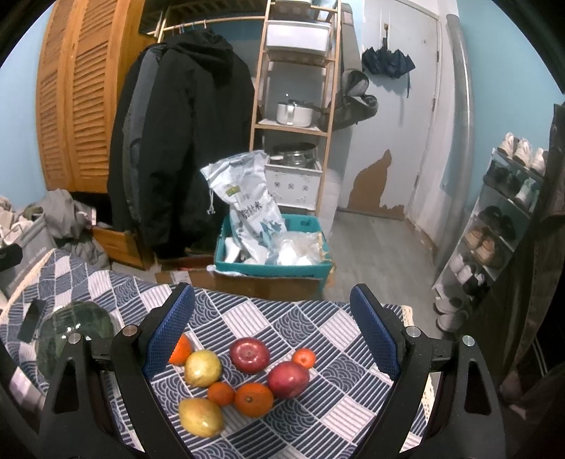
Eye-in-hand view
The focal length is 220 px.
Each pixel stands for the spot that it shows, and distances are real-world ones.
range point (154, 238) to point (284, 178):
52 cm
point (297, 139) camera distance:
100 cm
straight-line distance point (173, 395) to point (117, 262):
98 cm
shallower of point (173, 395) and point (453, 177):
point (173, 395)
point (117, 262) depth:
97 cm
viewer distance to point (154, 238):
68 cm
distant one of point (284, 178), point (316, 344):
point (284, 178)
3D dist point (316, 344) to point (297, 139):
91 cm
